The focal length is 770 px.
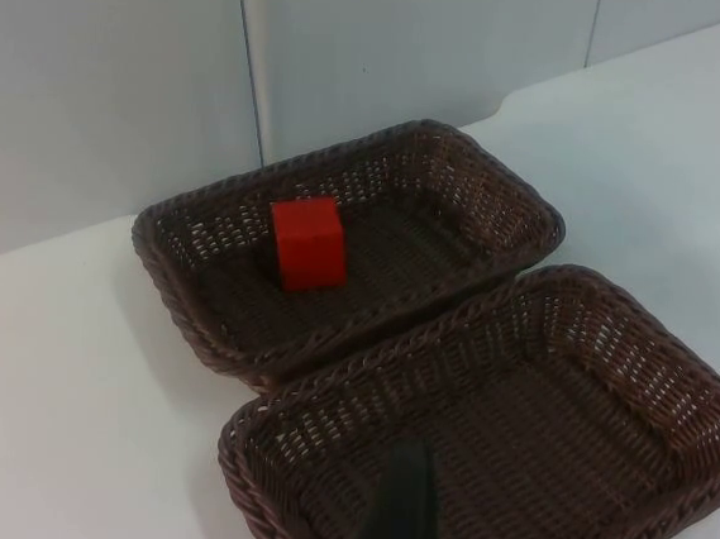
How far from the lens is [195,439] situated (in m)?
0.526

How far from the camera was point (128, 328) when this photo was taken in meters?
0.600

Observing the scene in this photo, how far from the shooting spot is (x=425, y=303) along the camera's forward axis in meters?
0.523

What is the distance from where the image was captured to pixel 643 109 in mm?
822

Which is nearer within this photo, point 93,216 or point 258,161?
point 93,216

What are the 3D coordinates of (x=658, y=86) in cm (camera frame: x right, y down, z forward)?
(32.8, -20.0, 85.4)

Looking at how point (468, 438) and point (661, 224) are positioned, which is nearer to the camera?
point (468, 438)

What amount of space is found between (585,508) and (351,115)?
0.432m

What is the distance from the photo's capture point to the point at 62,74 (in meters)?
0.590

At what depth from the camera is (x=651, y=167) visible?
2.450 feet

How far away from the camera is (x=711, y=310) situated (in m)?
0.609

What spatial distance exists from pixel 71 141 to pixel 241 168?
15.4 cm

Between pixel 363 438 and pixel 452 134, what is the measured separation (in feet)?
0.949

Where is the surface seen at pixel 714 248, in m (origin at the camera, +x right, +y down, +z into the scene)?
(0.302, -0.018, 0.661)

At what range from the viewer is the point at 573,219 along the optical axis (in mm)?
692

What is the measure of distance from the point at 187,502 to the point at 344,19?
16.60 inches

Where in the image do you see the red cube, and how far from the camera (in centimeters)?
[309,242], 57.1 centimeters

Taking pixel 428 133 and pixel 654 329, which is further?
pixel 428 133
